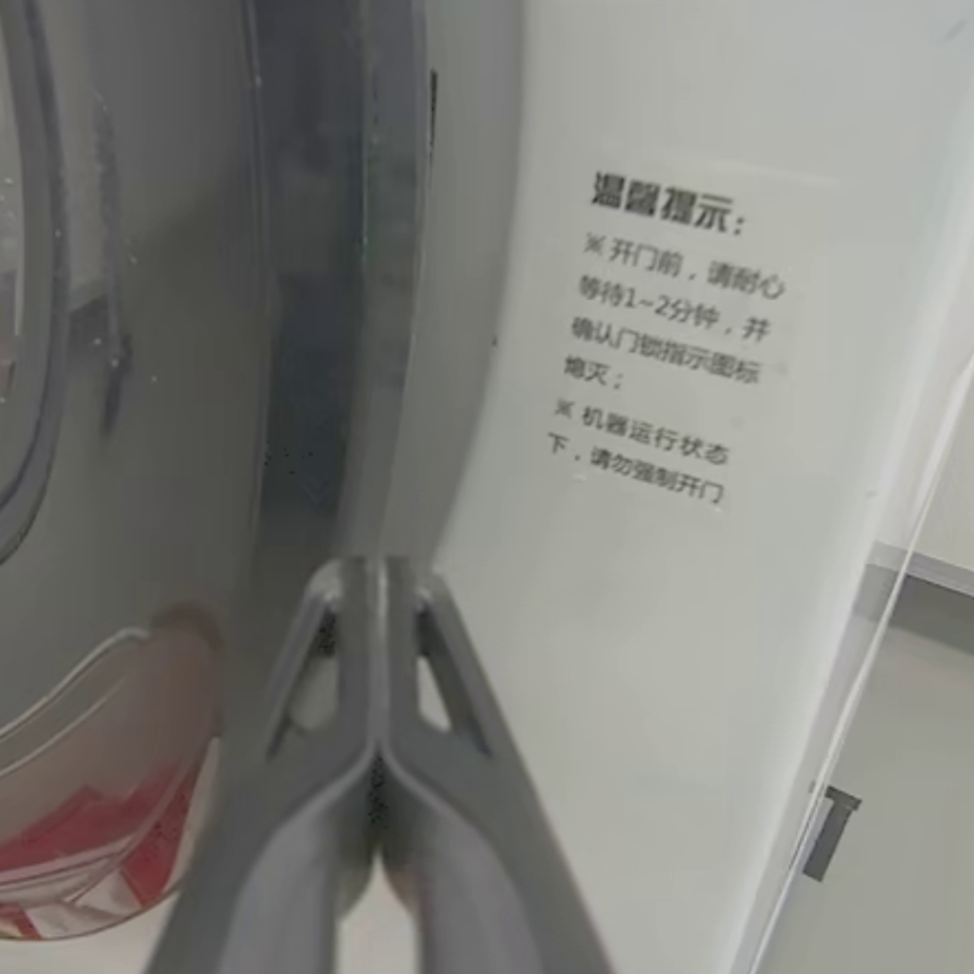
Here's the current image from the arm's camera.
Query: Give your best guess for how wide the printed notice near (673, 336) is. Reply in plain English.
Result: Something like 3.3 cm.
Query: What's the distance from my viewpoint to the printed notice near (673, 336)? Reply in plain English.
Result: Somewhere near 15.5 cm.
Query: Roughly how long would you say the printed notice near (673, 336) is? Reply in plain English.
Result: 4.6 cm, roughly.
